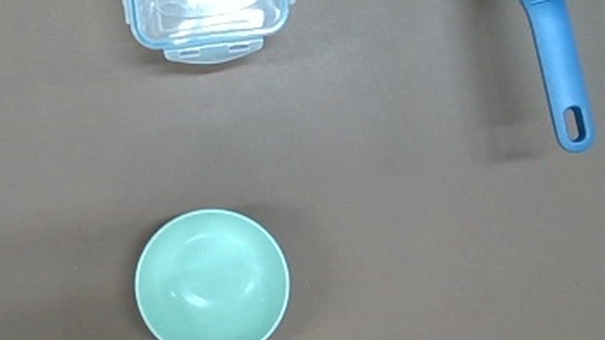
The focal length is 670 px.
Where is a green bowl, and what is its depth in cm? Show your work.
Position in the image: (212, 285)
Opposite edges: (136, 285), (287, 285)
Size in the image = 287 − 136 = 151 px
Real size ≈ 14.0 cm
Distance from the camera = focal length × real size / size in the image = 670 × 14.0 / 151 = 62.1 cm
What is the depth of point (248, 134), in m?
0.625
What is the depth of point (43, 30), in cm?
61.7
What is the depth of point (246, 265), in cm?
62.7
